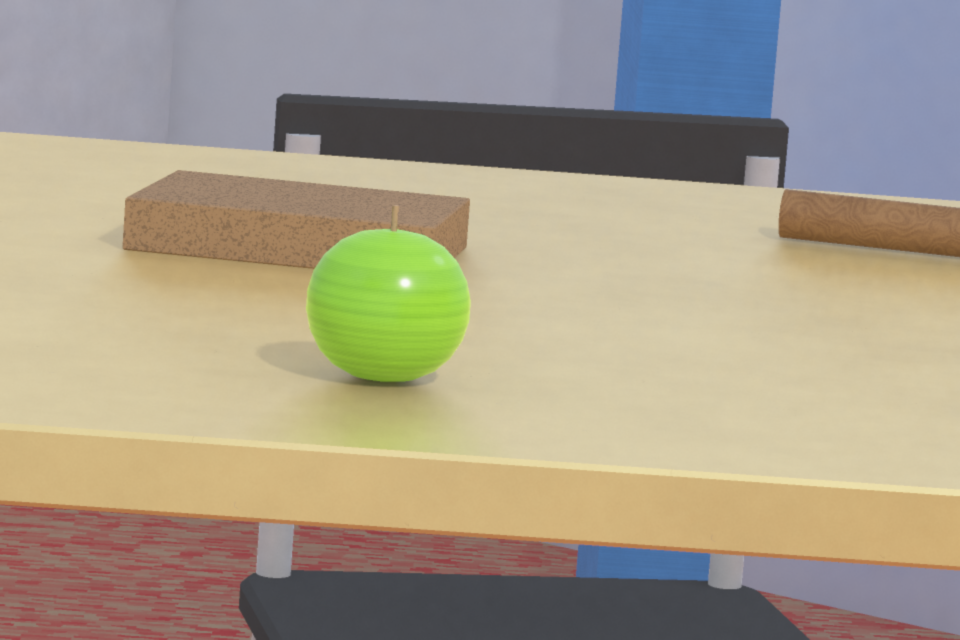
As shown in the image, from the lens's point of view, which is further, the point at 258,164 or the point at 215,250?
the point at 258,164

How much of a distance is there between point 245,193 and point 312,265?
6.8 centimetres

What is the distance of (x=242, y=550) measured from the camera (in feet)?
17.113

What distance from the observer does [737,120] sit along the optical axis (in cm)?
318.5

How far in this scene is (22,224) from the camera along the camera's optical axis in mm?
1859

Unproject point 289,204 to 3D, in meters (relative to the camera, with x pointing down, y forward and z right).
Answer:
(-0.054, 1.817, -0.089)

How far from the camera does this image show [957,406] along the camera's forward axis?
1.578 meters

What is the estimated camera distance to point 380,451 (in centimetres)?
141.0

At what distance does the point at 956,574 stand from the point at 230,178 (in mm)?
3268

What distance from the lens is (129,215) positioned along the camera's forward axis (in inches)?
70.99

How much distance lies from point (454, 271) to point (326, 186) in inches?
14.54

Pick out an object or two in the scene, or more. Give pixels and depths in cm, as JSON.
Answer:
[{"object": "box", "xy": [277, 218], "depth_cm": 179.3}]

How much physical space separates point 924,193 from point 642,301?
3.283m

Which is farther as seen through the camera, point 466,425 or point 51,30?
point 51,30

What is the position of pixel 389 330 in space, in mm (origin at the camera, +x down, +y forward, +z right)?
(4, 1506, -35)

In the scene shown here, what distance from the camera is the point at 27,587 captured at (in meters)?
4.932

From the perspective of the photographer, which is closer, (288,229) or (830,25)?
(288,229)

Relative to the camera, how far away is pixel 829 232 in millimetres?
1982
